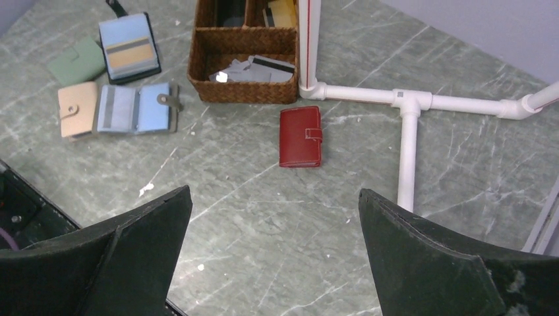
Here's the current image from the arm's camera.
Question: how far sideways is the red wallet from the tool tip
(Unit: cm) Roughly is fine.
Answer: 3 centimetres to the right.

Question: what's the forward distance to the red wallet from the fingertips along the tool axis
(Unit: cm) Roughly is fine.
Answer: 30 centimetres.

